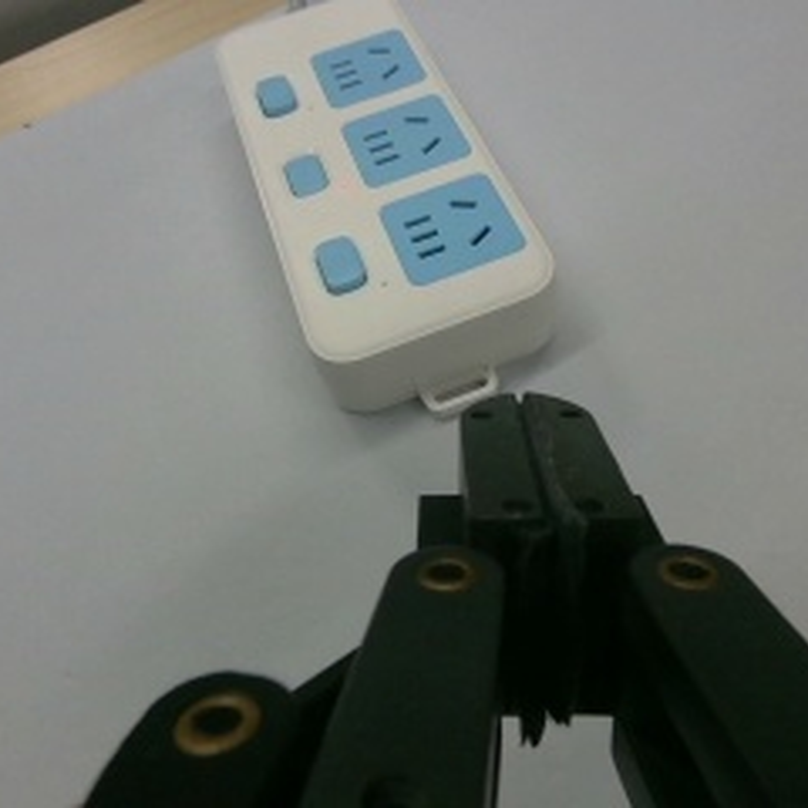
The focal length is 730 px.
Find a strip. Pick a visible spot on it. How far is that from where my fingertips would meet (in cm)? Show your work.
Where the fingertips would meet: pixel (527, 446), depth ≈ 11.2 cm
Strip: pixel (392, 190), depth ≈ 21.9 cm
Ahead = object depth − fingertip depth = 21.9 − 11.2 = 10.7 cm
Right of the fingertips ≈ -3.0 cm
Down from the fingertips ≈ -7.1 cm
Total distance = √(ahead² + right² + down²) = √(10.7² + (-3.0)² + (-7.1)²) = 13.2 cm
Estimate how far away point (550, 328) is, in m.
0.211
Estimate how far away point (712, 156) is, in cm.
25.6
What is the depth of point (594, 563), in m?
0.077
